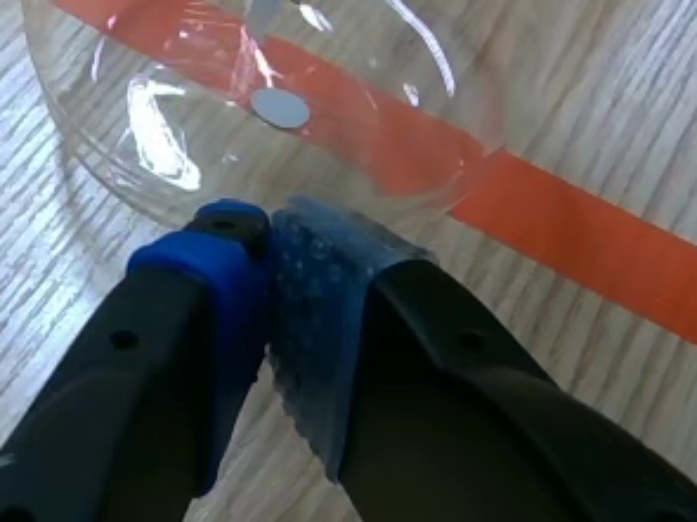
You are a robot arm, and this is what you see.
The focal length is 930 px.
If I'm looking through this camera, how far away is the spot at pixel 662,438? No need to be exact.
=> Approx. 0.17 meters.
Checking: how far is the spot at pixel 487,31 from the spot at pixel 665,343? No need to be exact.
=> Approx. 0.08 meters.
Order the spot at pixel 487,31 and the spot at pixel 665,343 by distance to the camera: which is closest?
=> The spot at pixel 665,343.
Which has the larger distance to the camera, the spot at pixel 216,324 or the spot at pixel 563,147?
=> The spot at pixel 563,147.
